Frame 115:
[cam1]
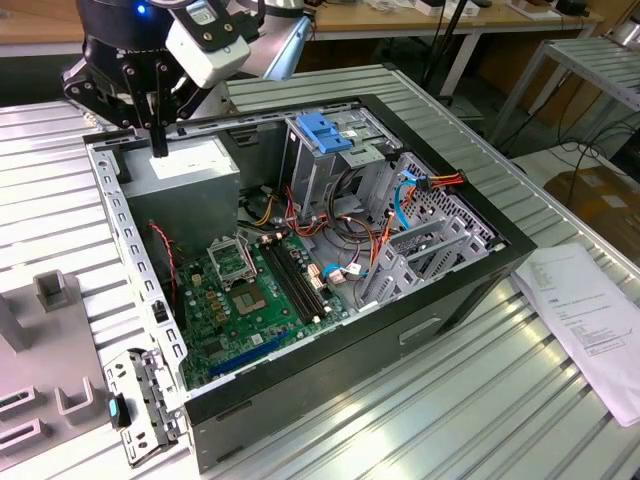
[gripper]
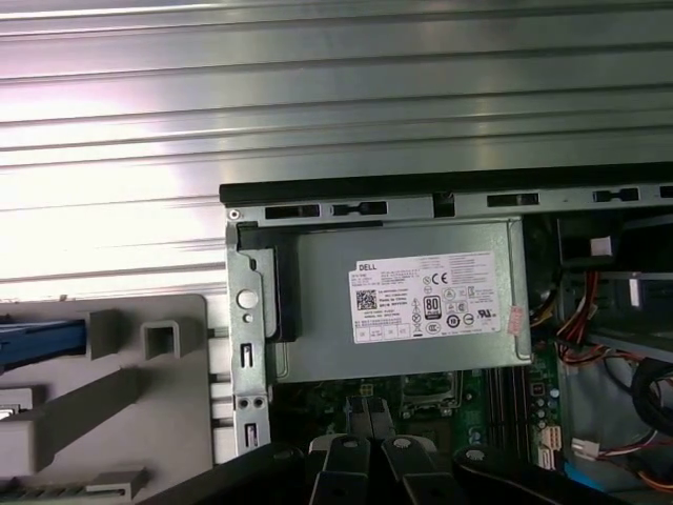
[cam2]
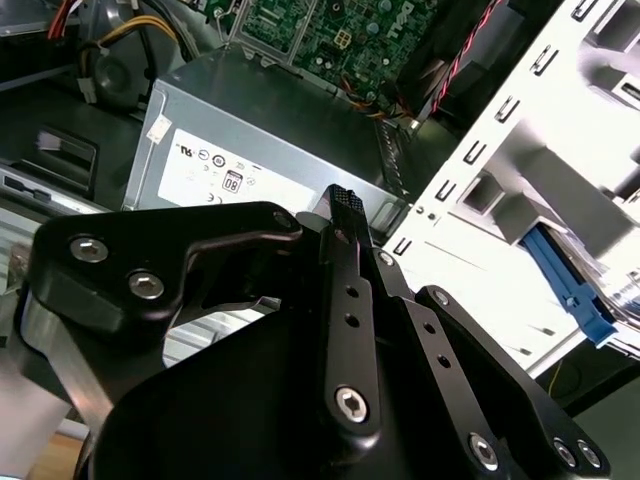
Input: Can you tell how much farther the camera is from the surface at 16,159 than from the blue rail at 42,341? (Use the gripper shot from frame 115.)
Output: 9.2 centimeters.
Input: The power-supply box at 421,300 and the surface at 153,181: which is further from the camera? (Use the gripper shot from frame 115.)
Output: The surface at 153,181.
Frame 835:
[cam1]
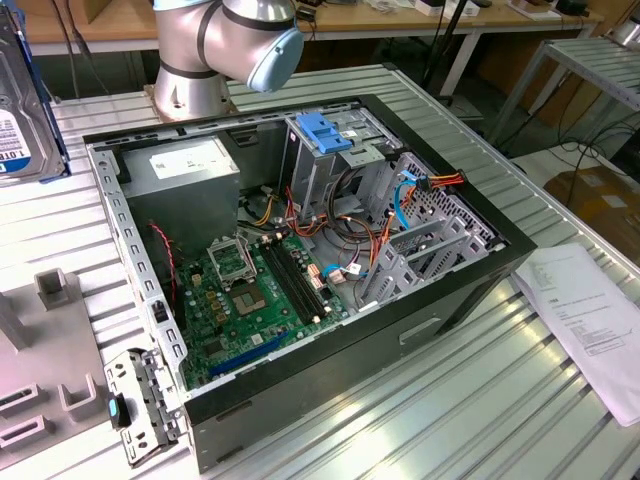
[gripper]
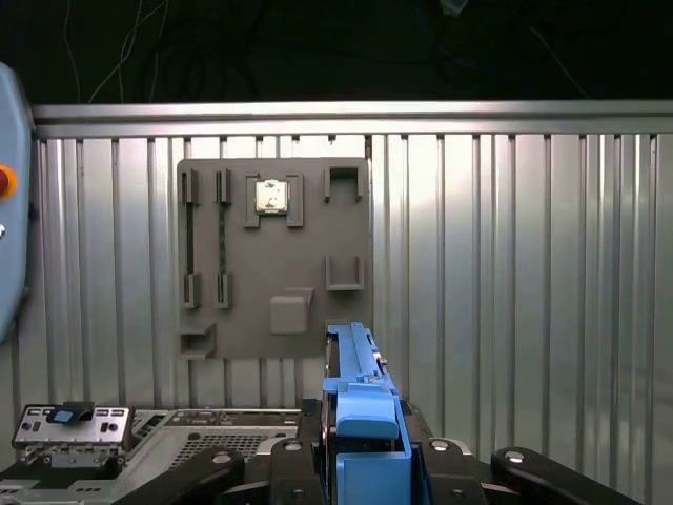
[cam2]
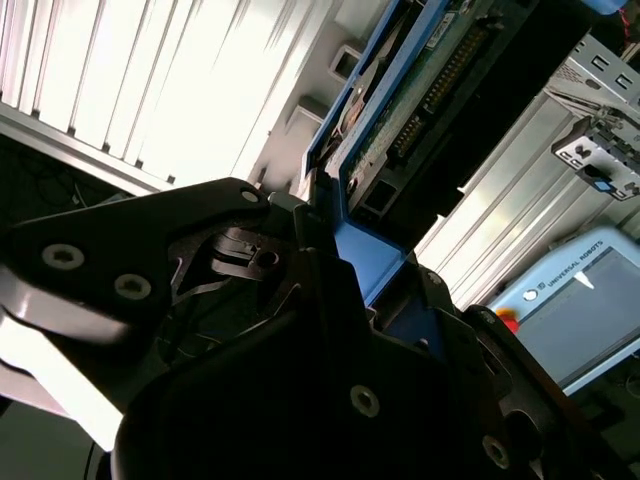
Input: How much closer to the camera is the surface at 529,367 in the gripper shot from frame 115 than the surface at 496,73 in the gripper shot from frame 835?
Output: 93.6 centimeters.
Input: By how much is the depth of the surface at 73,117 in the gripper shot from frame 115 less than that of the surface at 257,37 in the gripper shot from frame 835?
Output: 90.2 centimeters.
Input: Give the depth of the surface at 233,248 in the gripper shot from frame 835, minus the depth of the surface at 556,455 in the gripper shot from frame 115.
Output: 10.2 centimeters.
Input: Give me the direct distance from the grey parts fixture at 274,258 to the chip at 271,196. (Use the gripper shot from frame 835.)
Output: 6.7 centimeters.
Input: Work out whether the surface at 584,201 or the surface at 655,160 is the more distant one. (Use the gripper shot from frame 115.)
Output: The surface at 655,160.
